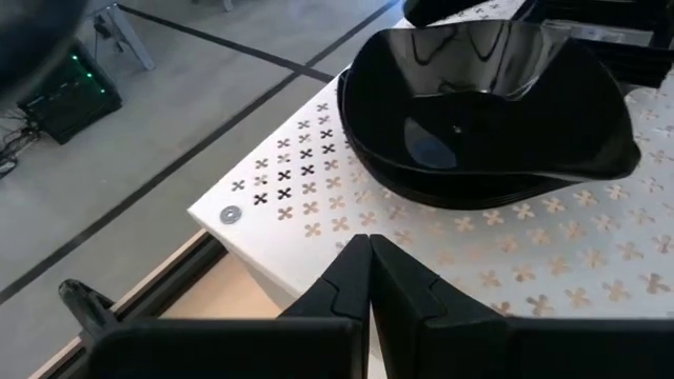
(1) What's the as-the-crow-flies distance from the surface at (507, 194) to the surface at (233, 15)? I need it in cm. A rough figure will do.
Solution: 324 cm
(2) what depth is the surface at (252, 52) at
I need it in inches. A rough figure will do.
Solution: 94 in
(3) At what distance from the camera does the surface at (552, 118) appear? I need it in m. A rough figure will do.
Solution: 0.12 m
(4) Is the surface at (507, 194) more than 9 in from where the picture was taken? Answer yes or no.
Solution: No
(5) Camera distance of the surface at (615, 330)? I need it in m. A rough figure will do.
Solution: 0.04 m
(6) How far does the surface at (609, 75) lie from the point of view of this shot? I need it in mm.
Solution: 114 mm
